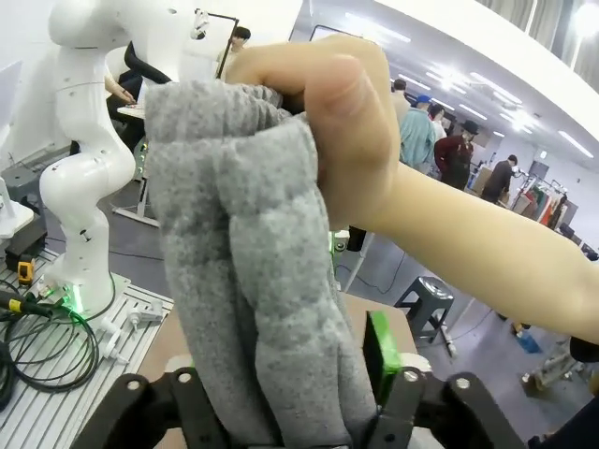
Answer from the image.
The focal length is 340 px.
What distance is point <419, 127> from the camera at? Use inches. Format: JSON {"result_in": 141.1}
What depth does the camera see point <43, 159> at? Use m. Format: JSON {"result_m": 2.548}
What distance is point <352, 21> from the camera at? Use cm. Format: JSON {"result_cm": 412.2}
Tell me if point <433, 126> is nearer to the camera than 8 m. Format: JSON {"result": true}
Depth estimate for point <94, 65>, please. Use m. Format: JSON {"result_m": 0.511}
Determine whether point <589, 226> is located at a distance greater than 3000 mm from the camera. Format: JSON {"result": true}
